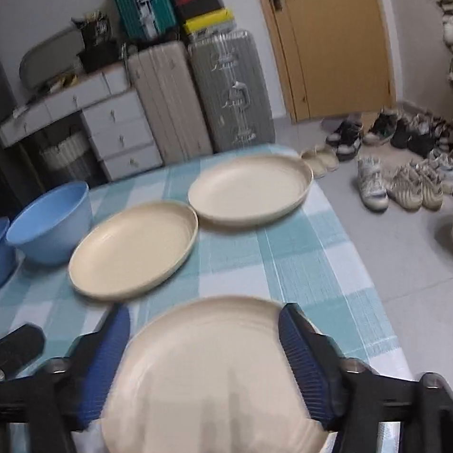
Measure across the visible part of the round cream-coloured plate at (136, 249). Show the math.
Real size ≈ 20.0 cm
Opposite edges: (73, 287), (195, 214)
Size in the image = sqrt((195 - 73)^2 + (287 - 214)^2) = 142 px
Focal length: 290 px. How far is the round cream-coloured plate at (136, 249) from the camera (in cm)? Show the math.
Depth = focal length * real size / size in the image = 290 * 20.0 / 142 = 40.8 cm
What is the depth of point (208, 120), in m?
1.487
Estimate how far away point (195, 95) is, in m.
1.384
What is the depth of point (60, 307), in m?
0.365
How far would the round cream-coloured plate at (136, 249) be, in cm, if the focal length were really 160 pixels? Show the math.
Depth = focal length * real size / size in the image = 160 * 20.0 / 142 = 22.5 cm
